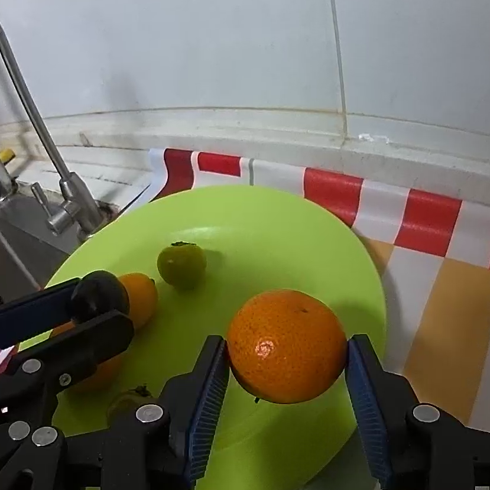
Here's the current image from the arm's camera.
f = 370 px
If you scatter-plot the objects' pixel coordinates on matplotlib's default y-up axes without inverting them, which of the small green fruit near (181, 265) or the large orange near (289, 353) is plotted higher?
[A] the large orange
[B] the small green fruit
A

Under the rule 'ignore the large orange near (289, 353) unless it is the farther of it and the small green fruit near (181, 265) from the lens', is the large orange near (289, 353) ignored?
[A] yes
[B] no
A

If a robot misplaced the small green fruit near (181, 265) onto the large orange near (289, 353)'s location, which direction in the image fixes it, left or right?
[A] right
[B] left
B

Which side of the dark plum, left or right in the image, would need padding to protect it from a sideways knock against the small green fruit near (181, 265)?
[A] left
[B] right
B

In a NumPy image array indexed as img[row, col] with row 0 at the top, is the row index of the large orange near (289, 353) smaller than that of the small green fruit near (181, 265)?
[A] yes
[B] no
B

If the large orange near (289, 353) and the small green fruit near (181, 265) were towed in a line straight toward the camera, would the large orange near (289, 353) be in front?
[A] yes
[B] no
A

